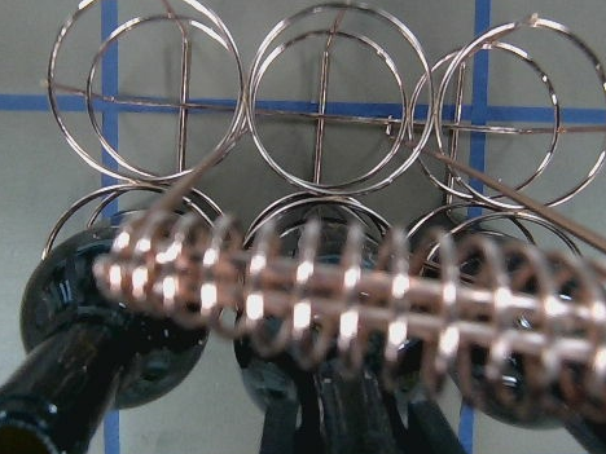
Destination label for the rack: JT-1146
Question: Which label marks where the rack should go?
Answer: The rack should go to the place labelled JT-1146.

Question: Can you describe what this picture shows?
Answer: A shiny wire rack with round rings holds dark glass bottles over a pale surface with blue lines, while a blurry copper-coloured wire coil crosses the foreground.

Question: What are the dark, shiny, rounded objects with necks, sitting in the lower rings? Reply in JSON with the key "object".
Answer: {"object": "bottles"}

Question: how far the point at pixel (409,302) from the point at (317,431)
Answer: Around 3.7 cm.

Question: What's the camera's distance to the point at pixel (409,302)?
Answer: Around 14.4 cm.

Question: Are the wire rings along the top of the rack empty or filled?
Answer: The wire rings along the top are empty.

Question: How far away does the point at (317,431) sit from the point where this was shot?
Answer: Around 14.2 cm.

